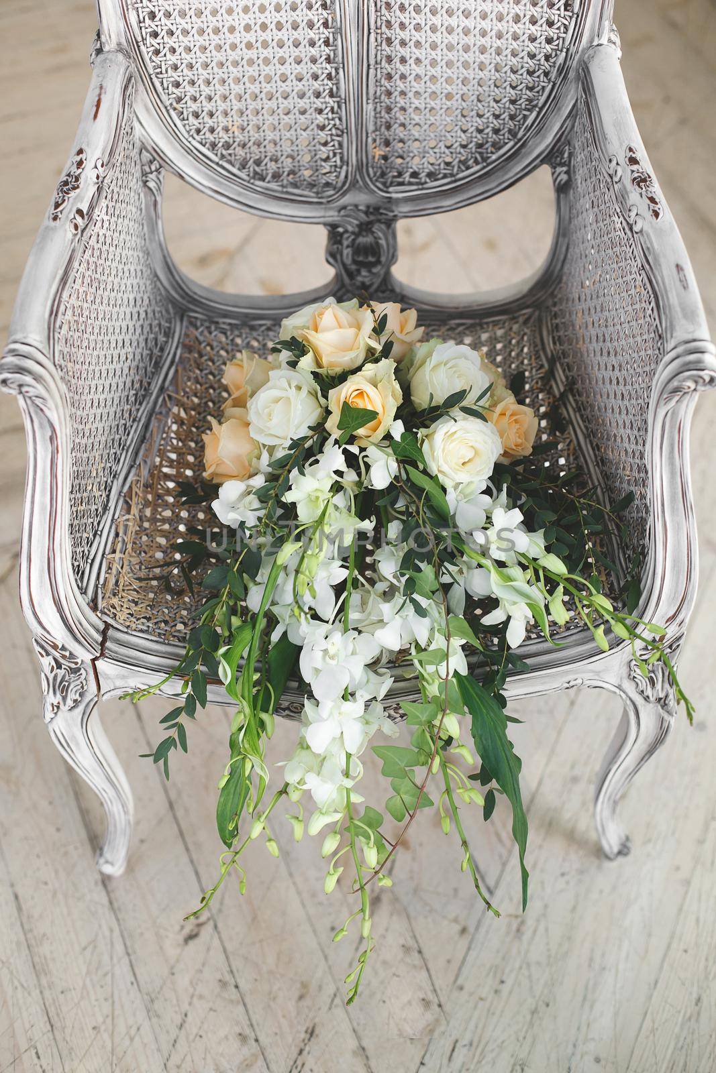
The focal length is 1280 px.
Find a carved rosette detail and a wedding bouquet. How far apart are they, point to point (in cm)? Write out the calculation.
Carved rosette detail: at (362, 250), depth ≈ 113.2 cm
Wedding bouquet: at (382, 584), depth ≈ 89.2 cm
Offset across the image ≈ 28.7 cm
Depth offset = 113.2 - 89.2 = 24.0 cm
Distance = sqrt(offset across the image^2 + depth offset^2) = sqrt(28.7^2 + 24.0^2) = 37.4 cm
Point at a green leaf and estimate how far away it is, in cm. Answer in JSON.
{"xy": [498, 760], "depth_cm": 89.7}
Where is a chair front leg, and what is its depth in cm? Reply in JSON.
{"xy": [87, 744], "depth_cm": 103.7}
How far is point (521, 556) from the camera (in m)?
0.874
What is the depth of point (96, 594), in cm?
97.9
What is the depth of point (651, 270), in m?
0.911
